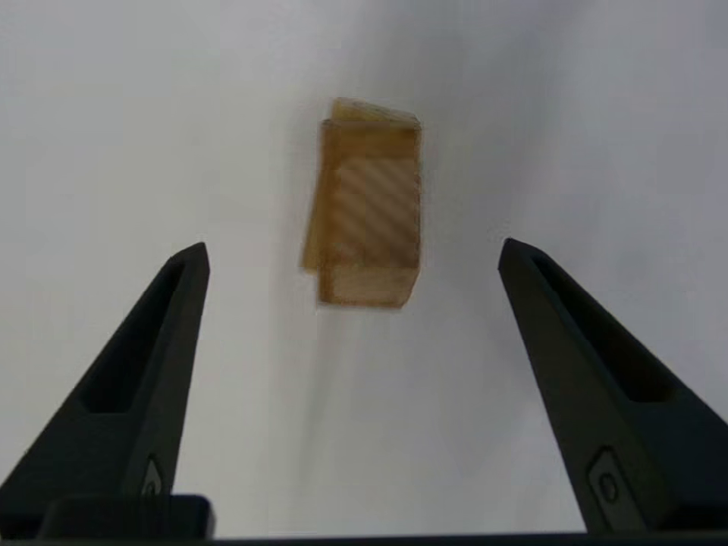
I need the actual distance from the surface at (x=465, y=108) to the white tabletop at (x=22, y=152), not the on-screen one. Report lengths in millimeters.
Around 175 mm
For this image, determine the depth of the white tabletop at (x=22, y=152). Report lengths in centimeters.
Around 18.7 cm
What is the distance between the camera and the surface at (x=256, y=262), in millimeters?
Around 205 mm
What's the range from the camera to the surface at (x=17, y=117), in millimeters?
Around 182 mm
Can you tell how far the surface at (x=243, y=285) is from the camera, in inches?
Around 8.2 in
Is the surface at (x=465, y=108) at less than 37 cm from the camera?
Yes
